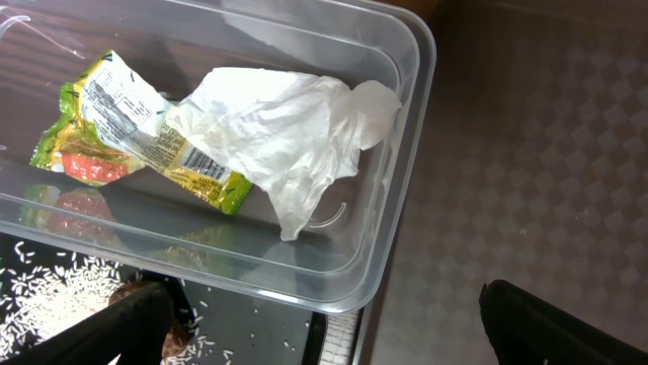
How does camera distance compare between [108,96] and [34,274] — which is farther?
[34,274]

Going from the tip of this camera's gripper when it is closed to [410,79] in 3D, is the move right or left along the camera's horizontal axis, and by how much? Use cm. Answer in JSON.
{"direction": "right", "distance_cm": 3.7}

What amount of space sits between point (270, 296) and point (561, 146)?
0.215 metres

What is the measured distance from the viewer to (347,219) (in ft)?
0.763

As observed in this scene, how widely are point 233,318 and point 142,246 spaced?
0.109 metres

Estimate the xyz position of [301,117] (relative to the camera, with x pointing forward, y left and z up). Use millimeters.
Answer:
(211, 16, 42)

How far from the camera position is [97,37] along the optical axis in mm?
238

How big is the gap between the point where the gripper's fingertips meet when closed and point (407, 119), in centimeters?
8.1

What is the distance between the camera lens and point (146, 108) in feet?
0.683

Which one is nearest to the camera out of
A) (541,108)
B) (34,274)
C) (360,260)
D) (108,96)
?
(360,260)

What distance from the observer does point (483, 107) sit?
0.739ft

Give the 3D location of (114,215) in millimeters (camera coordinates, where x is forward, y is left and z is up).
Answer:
(206, 134, -20)

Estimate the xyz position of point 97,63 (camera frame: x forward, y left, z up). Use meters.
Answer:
(0.196, 0.138, 0.072)

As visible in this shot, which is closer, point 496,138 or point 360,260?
point 360,260

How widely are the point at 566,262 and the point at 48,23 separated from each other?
40.9 cm

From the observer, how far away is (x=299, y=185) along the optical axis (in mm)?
208

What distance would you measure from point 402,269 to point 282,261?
0.300 feet

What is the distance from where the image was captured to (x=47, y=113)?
24.2 cm

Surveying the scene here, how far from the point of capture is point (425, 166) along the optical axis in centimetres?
22.9

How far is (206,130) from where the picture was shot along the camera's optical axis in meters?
0.213

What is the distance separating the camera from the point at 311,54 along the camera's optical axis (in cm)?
21.8

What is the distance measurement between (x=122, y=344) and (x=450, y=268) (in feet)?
0.676

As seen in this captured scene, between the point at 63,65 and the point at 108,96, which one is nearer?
the point at 108,96

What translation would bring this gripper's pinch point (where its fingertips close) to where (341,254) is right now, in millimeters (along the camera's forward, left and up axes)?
(131, -11, -15)

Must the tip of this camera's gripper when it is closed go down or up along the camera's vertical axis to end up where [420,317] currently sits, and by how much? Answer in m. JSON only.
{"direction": "down", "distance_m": 0.061}

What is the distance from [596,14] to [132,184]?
0.342 m

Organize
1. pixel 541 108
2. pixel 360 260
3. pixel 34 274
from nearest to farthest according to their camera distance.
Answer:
1. pixel 360 260
2. pixel 541 108
3. pixel 34 274
